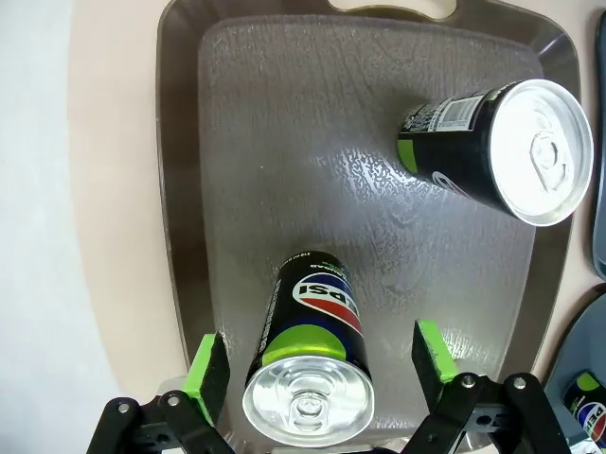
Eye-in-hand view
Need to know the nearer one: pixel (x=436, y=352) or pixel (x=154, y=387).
pixel (x=436, y=352)

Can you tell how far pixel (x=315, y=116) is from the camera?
approx. 202 mm

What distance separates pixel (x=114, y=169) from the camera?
approx. 209 mm

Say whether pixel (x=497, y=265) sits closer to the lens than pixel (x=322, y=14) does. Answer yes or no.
no

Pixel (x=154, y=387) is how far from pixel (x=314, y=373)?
approx. 222 mm

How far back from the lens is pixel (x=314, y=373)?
approx. 119 mm

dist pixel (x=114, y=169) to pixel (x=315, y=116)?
approx. 143 mm

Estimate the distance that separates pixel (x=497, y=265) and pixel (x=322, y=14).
approx. 219 mm

